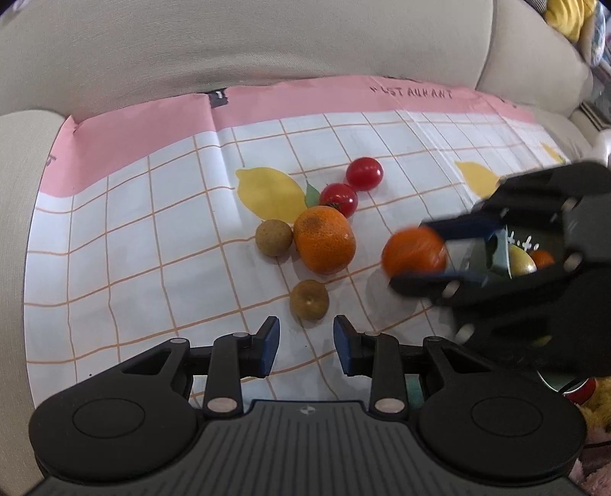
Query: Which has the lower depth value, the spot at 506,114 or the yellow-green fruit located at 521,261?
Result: That would be the yellow-green fruit located at 521,261.
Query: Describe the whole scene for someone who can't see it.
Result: A white and pink cloth is spread over a light grey padded surface, with several pieces of round fruit lying on it. A black gripper reaches in from the bottom, while another black robotic arm on the right holds an orange fruit. More fruit and some colourful items can be seen along the right side.
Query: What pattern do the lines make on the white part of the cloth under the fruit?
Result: A grid of squares
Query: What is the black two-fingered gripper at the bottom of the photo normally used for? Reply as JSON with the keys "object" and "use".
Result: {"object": "gripper", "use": "grasping and holding things"}
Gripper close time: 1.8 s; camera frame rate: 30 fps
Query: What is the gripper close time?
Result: 1.8 s
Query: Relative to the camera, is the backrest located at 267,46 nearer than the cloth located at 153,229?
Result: Nope.
